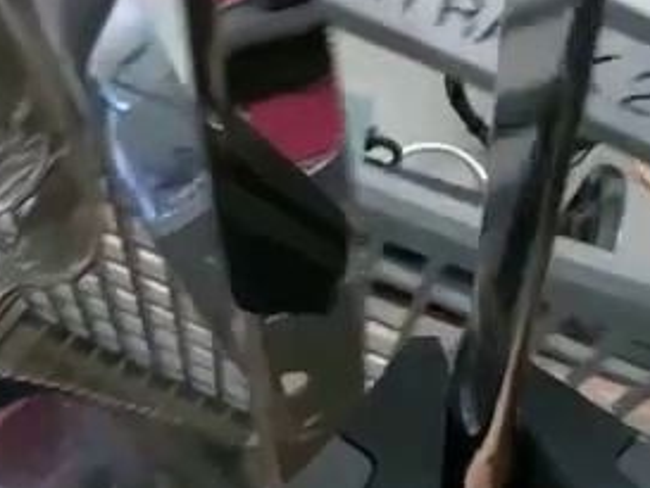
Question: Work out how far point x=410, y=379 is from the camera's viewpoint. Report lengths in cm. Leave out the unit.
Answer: 8.8

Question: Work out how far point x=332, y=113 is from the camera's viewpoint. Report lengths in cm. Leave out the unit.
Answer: 9.0

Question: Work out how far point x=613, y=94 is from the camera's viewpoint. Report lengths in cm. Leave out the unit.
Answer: 9.0

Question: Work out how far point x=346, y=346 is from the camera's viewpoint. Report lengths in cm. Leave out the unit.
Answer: 11.9

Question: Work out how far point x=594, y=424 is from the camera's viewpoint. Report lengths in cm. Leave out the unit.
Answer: 7.5

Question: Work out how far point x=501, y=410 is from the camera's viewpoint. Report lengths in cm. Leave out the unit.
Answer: 8.2

